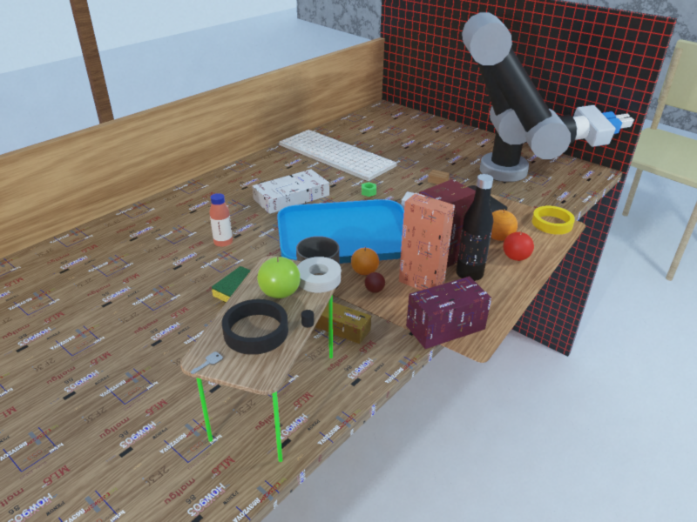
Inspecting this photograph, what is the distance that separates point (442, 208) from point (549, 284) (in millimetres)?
1068

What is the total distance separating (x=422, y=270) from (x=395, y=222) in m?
0.27

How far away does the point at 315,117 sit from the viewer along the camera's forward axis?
6.296 ft

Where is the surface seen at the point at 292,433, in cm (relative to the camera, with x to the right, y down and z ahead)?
(-8.8, 27.2, 92.1)

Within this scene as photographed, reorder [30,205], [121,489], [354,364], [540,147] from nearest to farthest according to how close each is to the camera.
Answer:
1. [121,489]
2. [354,364]
3. [30,205]
4. [540,147]

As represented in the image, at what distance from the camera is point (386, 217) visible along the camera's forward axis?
1.46 metres

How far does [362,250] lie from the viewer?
1.24 m

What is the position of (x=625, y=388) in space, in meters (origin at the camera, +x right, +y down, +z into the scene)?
(0.945, 0.434, 1.990)

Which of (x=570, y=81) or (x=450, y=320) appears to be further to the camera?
(x=570, y=81)

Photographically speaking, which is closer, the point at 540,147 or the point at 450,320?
the point at 450,320

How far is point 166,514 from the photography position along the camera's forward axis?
2.645 feet

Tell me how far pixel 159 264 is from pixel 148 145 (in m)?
0.37

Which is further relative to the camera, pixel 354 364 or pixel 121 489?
pixel 354 364

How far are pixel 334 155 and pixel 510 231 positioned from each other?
0.61m

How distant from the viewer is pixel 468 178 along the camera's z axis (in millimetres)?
1645

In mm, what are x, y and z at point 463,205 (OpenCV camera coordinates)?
(238, -115, 1214)

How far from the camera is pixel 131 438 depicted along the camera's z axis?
910mm

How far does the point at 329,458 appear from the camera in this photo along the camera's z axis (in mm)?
1745

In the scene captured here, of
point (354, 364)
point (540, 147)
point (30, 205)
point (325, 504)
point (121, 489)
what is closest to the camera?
point (121, 489)

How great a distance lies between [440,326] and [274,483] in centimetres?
40.3

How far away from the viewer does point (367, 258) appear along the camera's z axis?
1229 mm

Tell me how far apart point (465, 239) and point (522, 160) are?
0.58m

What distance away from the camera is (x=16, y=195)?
1274mm
